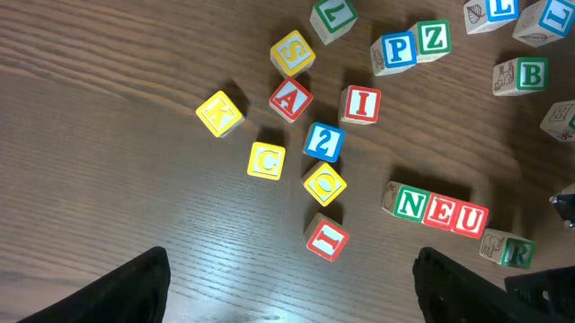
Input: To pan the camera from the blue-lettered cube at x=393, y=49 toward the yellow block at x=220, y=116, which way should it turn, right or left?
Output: Left
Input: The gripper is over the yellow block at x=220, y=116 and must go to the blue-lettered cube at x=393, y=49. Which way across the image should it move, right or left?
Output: Right
